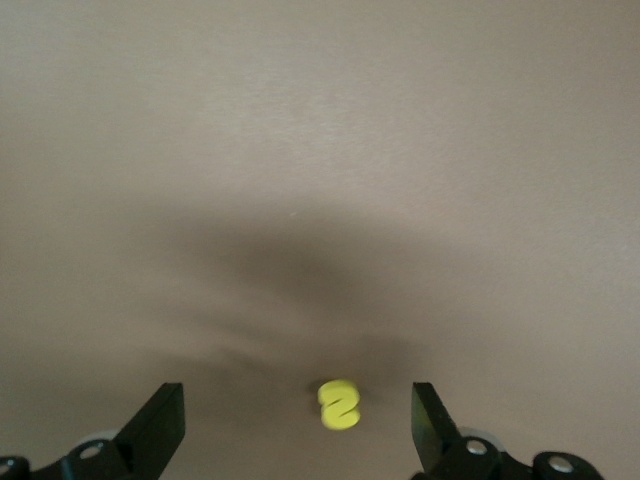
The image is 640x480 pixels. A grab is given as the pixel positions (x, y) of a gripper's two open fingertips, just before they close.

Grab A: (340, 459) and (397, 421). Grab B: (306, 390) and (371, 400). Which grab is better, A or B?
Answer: B

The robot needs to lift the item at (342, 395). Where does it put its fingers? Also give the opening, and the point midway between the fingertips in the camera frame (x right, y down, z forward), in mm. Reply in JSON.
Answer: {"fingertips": [[299, 403], [376, 401]], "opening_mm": 43, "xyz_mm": [8, 86, 212]}

